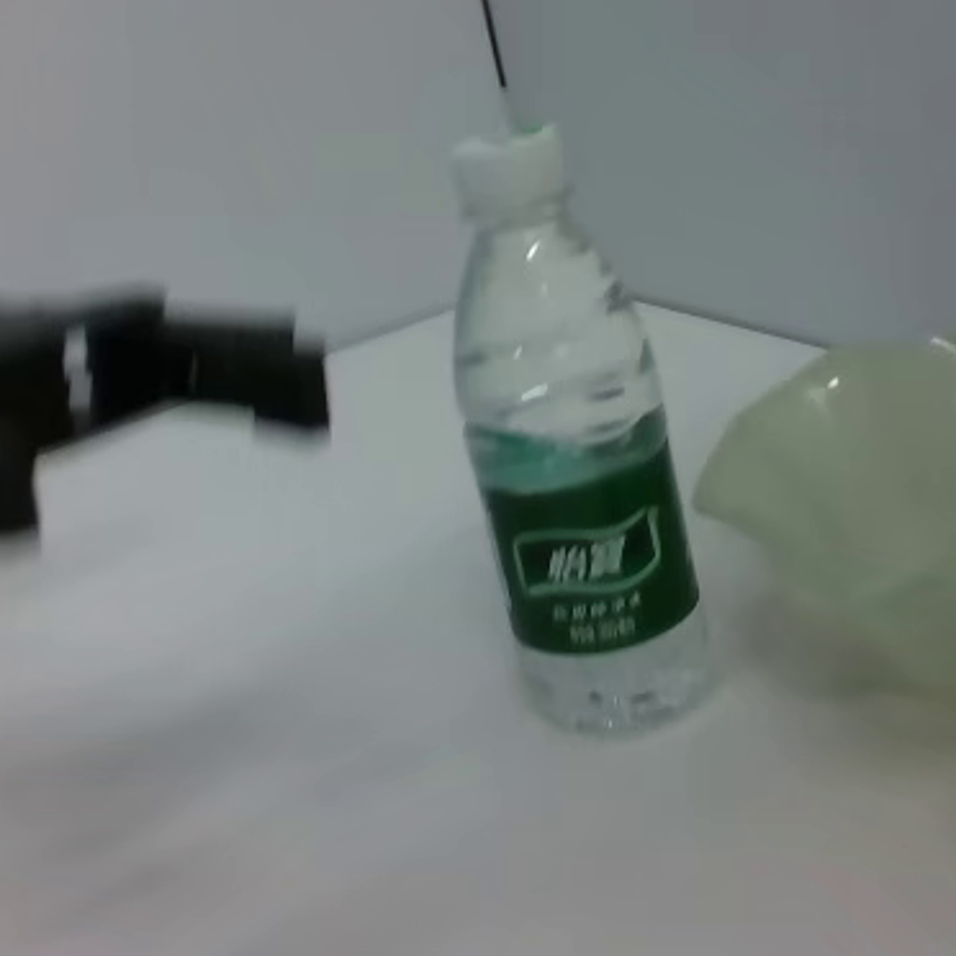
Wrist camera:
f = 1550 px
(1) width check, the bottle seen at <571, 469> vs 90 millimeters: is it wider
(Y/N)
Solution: N
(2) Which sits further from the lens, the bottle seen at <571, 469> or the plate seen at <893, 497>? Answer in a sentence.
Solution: Between the plate seen at <893, 497> and the bottle seen at <571, 469>, the object deeper in the scene is the plate.
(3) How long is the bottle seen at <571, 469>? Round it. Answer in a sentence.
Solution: Measured end to end, the bottle seen at <571, 469> is approximately 18 centimeters.
